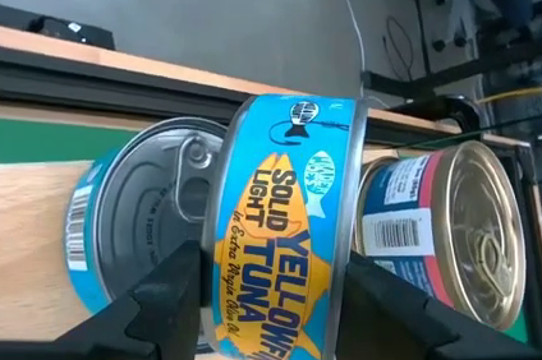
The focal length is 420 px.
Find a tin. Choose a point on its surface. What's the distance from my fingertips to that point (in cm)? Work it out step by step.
Where the fingertips would meet: at (250, 259), depth ≈ 11.0 cm
Tin: at (280, 212), depth ≈ 9.0 cm
Ahead = object depth − fingertip depth = 9.0 − 11.0 = -2.0 cm
Right of the fingertips ≈ 0.5 cm
Down from the fingertips ≈ -1.3 cm
Straight-line distance = √(ahead² + right² + down²) = √((-2.0)² + 0.5² + (-1.3)²) = 2.4 cm
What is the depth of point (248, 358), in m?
0.103
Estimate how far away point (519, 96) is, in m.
2.574
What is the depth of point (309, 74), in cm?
168.4
